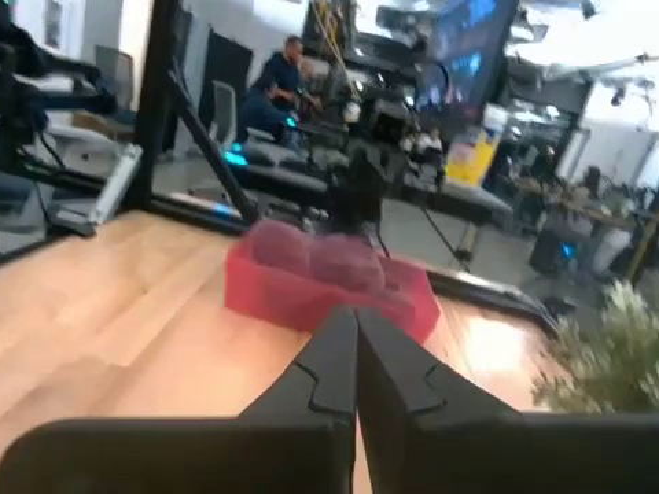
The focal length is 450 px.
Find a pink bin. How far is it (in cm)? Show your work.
Pixel: (275, 295)
Edges: (227, 275), (439, 309)
Size in pixels = √((439 - 227)² + (309 - 275)²) = 215 px
True size ≈ 24.9 cm
Distance from the camera = focal length · true size / size in pixels = 450 · 24.9 / 215 = 52.1 cm
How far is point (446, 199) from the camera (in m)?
1.08
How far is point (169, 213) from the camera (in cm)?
79.0
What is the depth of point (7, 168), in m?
0.79
